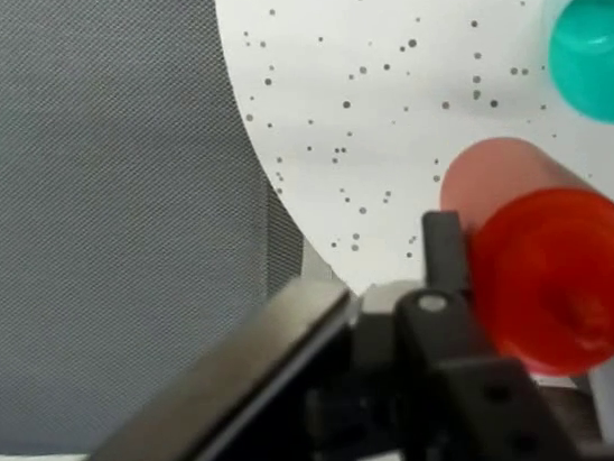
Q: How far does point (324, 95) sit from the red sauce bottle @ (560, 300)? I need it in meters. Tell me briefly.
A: Close to 0.205m.
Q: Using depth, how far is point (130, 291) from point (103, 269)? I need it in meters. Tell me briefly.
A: roughly 0.020m
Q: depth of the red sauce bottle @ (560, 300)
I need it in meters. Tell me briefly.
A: Somewhere near 0.148m.
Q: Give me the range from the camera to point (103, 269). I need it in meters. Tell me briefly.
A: It's about 0.509m away.
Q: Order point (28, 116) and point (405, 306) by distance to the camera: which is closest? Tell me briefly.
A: That would be point (405, 306).
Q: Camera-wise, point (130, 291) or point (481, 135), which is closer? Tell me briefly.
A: Point (481, 135), I think.
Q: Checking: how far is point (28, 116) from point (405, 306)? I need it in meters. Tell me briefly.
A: Roughly 0.396m in a straight line.
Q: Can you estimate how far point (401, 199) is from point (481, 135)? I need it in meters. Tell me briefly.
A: Roughly 0.045m.
